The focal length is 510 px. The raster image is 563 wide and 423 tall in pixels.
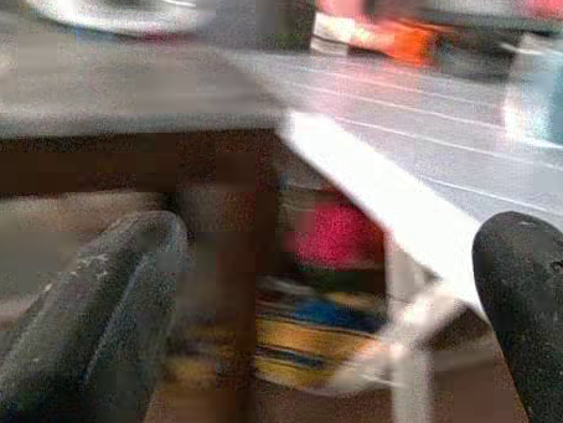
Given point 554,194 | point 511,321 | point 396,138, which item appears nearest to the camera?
point 511,321

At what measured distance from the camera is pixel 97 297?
6.8 centimetres

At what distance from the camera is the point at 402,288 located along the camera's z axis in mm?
746

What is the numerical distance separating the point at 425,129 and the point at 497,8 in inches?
25.05

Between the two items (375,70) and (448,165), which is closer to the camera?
(448,165)

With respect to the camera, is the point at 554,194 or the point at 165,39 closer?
the point at 554,194

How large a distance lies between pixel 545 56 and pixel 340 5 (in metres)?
0.412

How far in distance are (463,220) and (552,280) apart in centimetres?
28.7

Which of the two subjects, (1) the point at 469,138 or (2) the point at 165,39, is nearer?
(1) the point at 469,138

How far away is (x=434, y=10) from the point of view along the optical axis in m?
0.933

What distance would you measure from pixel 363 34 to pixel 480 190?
557mm

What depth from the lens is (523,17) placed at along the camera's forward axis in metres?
1.018

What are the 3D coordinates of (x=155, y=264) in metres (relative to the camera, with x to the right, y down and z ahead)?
(-0.021, 0.009, 0.083)

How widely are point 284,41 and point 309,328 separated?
544mm

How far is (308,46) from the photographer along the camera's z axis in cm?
93.9

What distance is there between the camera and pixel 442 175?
406mm

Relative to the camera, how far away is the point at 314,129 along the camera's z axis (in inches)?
21.31

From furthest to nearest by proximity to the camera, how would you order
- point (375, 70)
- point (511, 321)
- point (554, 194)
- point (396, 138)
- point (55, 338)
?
point (375, 70) → point (396, 138) → point (554, 194) → point (511, 321) → point (55, 338)

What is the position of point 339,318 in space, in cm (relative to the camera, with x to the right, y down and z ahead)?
(10.3, 19.4, 91.7)

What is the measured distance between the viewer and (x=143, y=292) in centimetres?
7.7

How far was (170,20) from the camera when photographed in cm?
81.4

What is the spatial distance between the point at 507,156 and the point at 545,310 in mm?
418

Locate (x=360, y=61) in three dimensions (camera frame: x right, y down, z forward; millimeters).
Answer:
(128, -248, 825)
